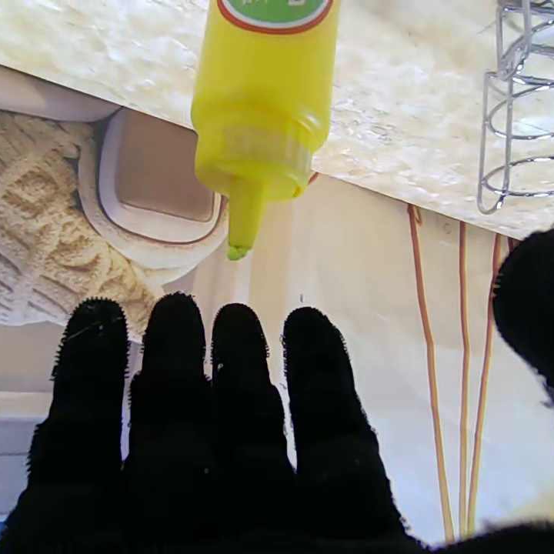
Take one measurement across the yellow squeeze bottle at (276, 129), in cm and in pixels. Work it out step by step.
True size ≈ 4.4 cm
Edges: (191, 121), (328, 134)
Size in the image = √((328 - 191)² + (134 - 121)²) = 138 px
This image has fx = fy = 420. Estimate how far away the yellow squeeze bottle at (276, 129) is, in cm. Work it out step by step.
Depth = focal length · true size / size in the image = 420 · 4.4 / 138 = 13.4 cm
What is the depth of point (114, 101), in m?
0.363
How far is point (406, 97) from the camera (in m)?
0.305
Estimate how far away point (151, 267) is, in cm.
34.2
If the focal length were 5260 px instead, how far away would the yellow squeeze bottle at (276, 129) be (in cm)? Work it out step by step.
Depth = focal length · true size / size in the image = 5260 · 4.4 / 138 = 167.7 cm
